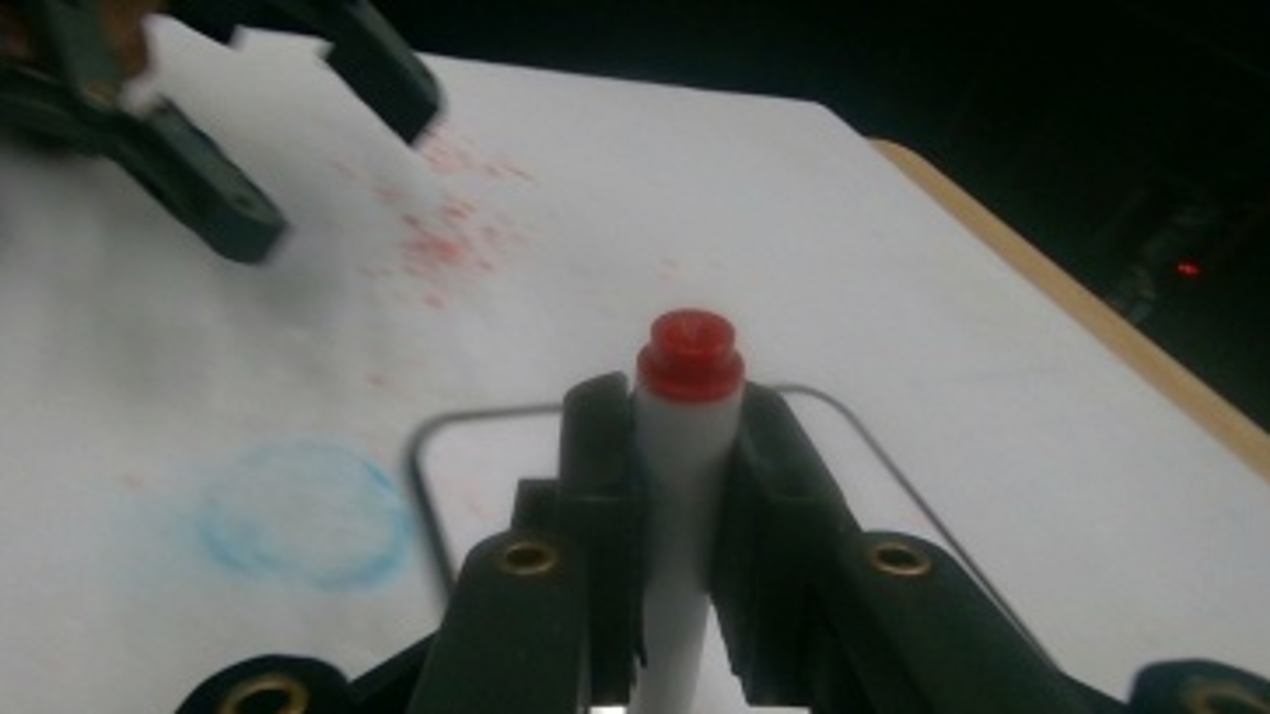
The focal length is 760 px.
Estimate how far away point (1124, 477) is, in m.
0.305
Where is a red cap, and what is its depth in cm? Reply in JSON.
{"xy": [690, 365], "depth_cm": 8.3}
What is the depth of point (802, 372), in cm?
29.3
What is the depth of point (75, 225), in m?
0.238
